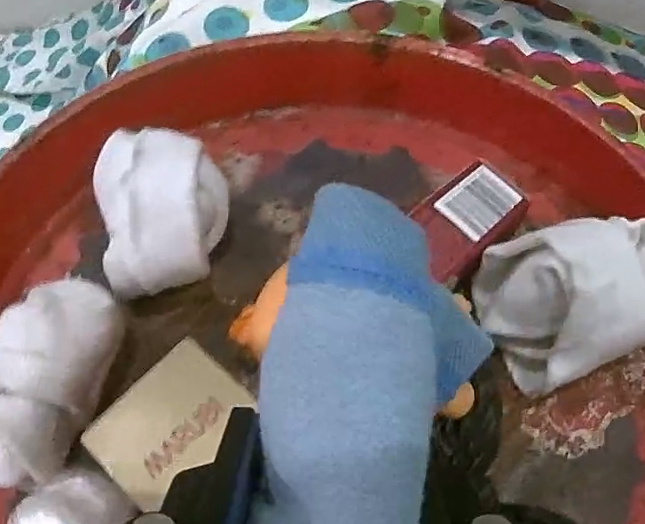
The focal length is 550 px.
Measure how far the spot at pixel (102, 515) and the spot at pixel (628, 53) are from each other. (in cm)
39.1 cm
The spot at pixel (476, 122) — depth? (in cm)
24.6 cm
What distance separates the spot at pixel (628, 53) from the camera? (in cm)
31.2 cm
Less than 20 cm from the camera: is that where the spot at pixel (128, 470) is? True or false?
true
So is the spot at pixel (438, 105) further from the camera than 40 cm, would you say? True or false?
false
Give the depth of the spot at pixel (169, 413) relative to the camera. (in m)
0.140 m
